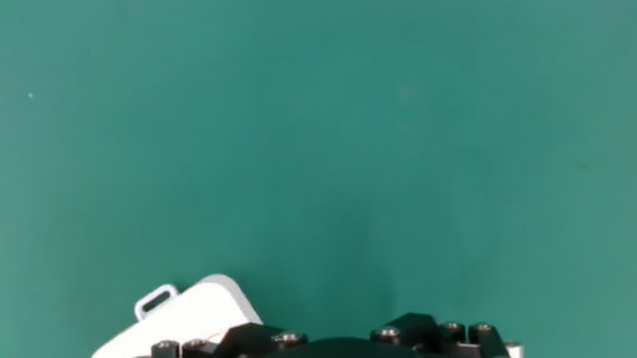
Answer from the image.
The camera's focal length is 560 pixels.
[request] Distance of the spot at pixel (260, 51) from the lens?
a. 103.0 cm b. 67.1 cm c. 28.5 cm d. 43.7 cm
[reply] c. 28.5 cm
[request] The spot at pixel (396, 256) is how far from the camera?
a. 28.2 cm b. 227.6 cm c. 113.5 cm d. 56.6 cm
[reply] a. 28.2 cm
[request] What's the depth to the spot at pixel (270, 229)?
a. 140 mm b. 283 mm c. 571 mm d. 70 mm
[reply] b. 283 mm
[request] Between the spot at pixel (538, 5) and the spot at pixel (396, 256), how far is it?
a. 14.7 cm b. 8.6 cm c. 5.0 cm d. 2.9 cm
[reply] a. 14.7 cm
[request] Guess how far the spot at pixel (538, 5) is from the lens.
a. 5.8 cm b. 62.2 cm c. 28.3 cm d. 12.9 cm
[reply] c. 28.3 cm
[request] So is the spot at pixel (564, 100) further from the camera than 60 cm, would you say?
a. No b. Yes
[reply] a. No
